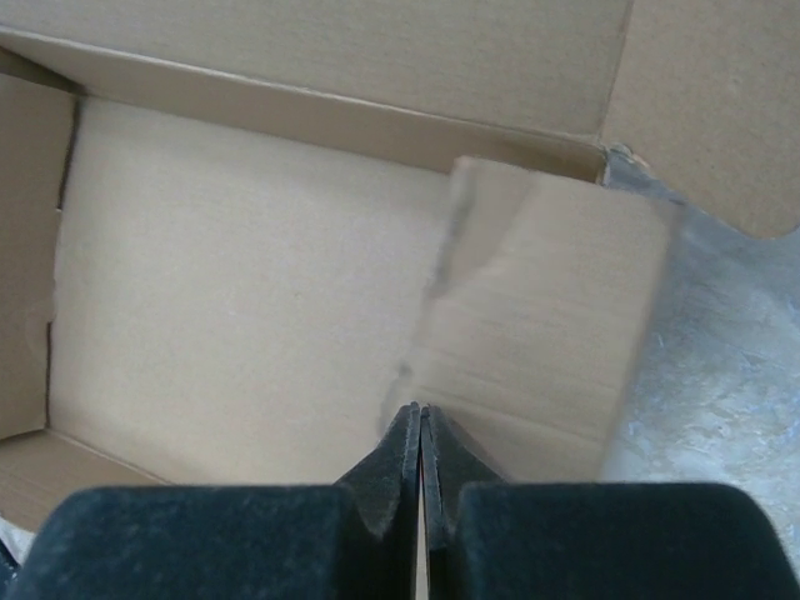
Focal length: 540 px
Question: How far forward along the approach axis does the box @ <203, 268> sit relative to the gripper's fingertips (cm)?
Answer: 10.7 centimeters.

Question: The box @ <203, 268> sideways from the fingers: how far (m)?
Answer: Left 0.105 meters.

